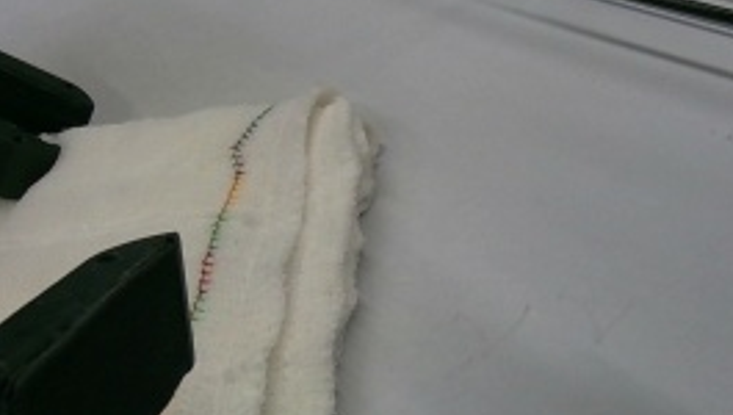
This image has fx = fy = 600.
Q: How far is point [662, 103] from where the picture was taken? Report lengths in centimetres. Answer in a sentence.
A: Point [662, 103] appears at a camera distance of 17.9 centimetres.
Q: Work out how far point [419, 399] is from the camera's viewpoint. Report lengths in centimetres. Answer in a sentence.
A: The camera is separated from point [419, 399] by 14.1 centimetres.
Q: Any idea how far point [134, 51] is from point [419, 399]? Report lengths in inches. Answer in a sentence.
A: The straight-line distance between point [134, 51] and point [419, 399] is 8.5 inches.
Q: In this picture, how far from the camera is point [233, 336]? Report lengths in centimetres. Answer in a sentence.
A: The depth of point [233, 336] is 15.2 centimetres.
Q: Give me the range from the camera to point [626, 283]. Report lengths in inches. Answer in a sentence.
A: The distance from the camera to point [626, 283] is 5.7 inches.
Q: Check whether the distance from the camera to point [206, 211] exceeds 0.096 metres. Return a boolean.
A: True
